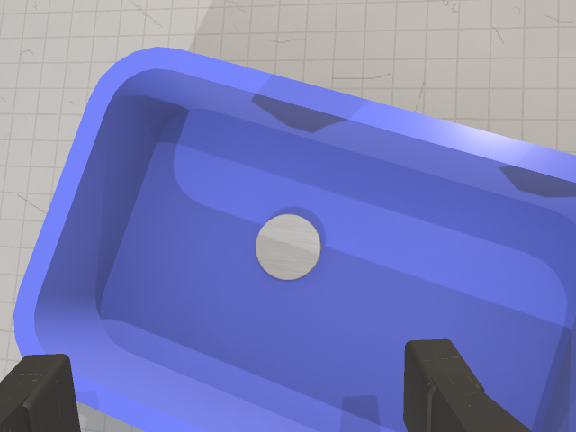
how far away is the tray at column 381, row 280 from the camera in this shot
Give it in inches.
Roughly 6.4 inches from the viewpoint.
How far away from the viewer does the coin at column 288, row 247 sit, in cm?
16.7 centimetres, roughly.
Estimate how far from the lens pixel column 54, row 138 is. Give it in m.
Somewhere near 0.191 metres.
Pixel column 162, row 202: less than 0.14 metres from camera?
no
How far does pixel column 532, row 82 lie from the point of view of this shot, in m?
The depth is 0.165 metres.
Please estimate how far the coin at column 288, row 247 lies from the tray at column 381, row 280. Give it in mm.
That's roughly 31 millimetres.
